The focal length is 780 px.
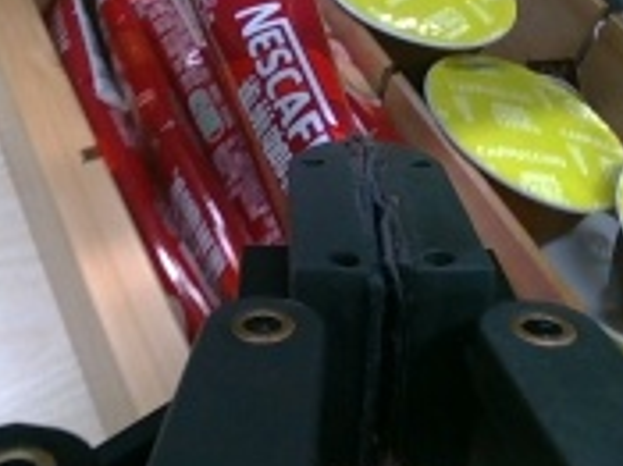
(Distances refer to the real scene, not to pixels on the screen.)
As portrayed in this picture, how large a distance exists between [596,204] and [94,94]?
0.367 feet

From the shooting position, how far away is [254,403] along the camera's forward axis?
2.51 inches

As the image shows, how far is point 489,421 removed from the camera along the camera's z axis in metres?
0.078

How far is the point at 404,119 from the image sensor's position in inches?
6.78

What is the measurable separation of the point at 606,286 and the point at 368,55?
0.249 ft

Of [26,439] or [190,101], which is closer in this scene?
[26,439]

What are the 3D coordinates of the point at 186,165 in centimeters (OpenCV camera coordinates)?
(-2.6, -1.4, 15.8)

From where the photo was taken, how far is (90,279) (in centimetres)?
13.4

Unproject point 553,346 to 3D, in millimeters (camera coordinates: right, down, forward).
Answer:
(22, 10, 72)

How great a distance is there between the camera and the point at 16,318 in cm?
20.7

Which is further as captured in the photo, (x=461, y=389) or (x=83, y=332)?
(x=83, y=332)

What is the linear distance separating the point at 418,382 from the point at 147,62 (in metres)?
0.114

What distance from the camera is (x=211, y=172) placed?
0.159 m

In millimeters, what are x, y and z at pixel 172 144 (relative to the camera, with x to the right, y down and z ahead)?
(-29, -19, 161)

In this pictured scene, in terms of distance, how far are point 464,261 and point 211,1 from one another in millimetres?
100

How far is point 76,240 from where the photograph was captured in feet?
0.452

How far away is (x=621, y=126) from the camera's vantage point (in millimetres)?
206

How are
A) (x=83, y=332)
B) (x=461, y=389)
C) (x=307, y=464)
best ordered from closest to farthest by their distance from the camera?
(x=307, y=464), (x=461, y=389), (x=83, y=332)

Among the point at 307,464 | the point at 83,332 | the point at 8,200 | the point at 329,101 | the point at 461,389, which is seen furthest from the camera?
the point at 8,200

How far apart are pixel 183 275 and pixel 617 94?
12.8 cm

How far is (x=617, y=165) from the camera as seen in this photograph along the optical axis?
0.590 ft

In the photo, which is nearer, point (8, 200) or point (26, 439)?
point (26, 439)

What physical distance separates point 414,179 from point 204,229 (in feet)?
0.193
